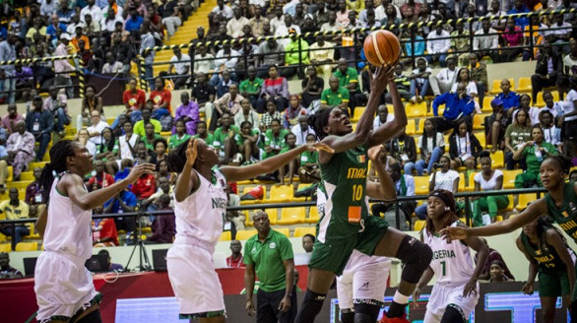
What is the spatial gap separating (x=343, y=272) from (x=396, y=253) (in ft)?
2.55

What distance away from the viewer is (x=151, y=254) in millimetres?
14496

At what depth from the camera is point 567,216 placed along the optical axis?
8163mm

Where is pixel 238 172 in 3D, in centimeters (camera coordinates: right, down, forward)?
(-42, 10, 785)

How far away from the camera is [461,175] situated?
599 inches

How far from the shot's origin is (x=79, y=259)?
7.95m

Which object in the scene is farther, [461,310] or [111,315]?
[111,315]

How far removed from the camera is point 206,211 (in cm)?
757

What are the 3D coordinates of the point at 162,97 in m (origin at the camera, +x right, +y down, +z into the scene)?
(-2.67, -1.35, 19.57)

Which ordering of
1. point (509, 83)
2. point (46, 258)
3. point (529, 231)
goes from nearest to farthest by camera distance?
1. point (46, 258)
2. point (529, 231)
3. point (509, 83)

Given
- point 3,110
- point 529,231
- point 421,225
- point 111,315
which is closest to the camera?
point 529,231

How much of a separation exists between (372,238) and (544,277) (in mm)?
2627

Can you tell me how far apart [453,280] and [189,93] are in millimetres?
12014

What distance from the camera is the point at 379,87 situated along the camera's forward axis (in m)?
7.39

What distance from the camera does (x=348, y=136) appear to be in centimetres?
755

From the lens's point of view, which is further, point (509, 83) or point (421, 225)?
point (509, 83)

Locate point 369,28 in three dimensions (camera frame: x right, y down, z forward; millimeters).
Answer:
(1691, -2777, 19175)

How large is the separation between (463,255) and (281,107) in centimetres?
927

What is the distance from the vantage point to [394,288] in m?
10.8

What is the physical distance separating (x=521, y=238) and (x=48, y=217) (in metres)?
4.88

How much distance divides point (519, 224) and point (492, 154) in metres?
8.01

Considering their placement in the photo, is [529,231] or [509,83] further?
[509,83]

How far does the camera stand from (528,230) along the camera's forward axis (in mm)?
9599
